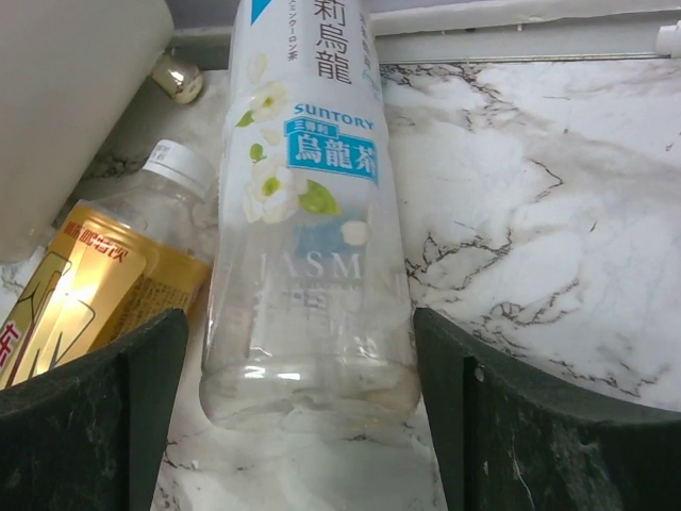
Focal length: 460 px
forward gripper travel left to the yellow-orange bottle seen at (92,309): 2 centimeters
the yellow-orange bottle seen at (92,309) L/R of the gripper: left
